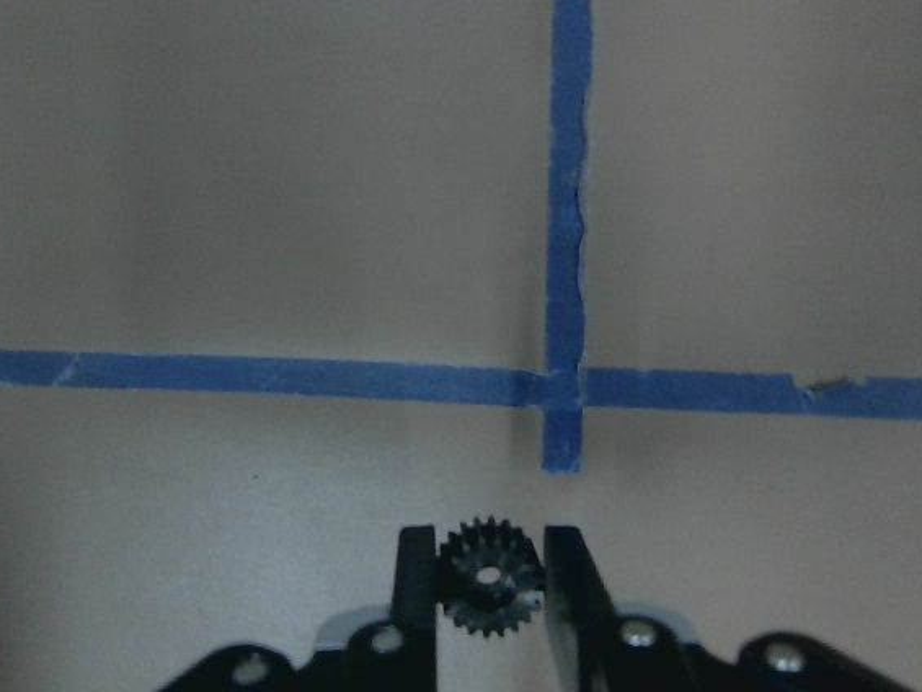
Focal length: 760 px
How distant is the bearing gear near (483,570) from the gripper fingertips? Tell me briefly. The straight-line distance between the gripper tips and the bearing gear near (483,570) is 0.004 meters.
